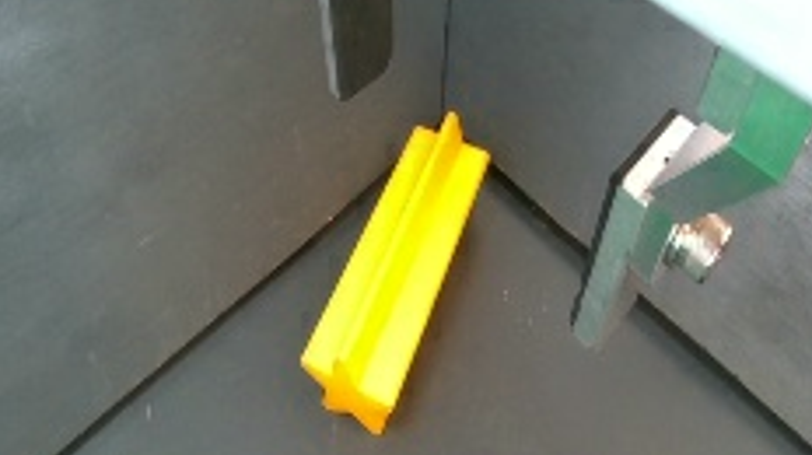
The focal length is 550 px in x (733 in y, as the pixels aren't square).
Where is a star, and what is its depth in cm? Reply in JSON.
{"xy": [390, 281], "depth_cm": 29.7}
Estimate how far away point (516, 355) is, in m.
0.33
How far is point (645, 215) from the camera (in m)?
0.11
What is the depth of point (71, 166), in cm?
28.8
